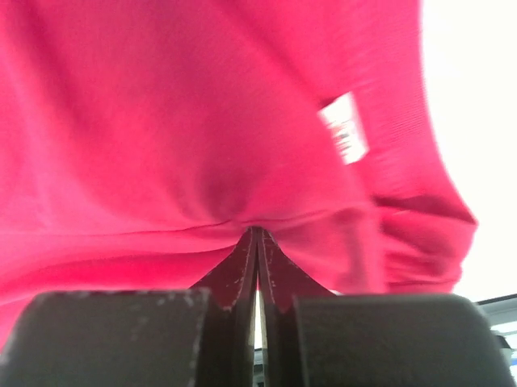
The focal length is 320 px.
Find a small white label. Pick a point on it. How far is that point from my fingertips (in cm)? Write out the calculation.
Where the fingertips would meet: at (256, 234), depth ≈ 14.9 cm
Small white label: at (345, 127), depth ≈ 12.7 cm
Forward = object depth - fingertip depth = 12.7 - 14.9 = -2.2 cm
Right of the fingertips ≈ 3.6 cm
Down from the fingertips ≈ -4.6 cm
Distance = sqrt(forward^2 + right^2 + down^2) = sqrt((-2.2)^2 + 3.6^2 + (-4.6)^2) = 6.2 cm
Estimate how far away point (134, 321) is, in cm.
3.2
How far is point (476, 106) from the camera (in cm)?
12.6
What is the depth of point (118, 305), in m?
0.033
